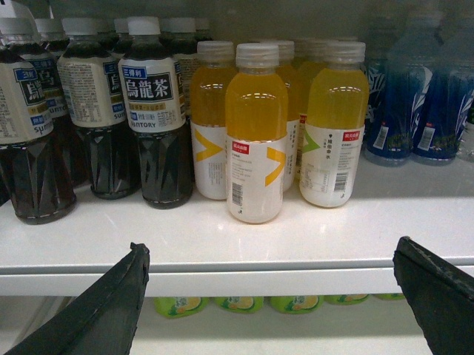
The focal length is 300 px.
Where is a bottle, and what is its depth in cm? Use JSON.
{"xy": [339, 88], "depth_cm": 30.0}
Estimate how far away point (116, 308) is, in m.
0.076
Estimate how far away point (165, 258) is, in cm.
29.4
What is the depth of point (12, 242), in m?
0.312
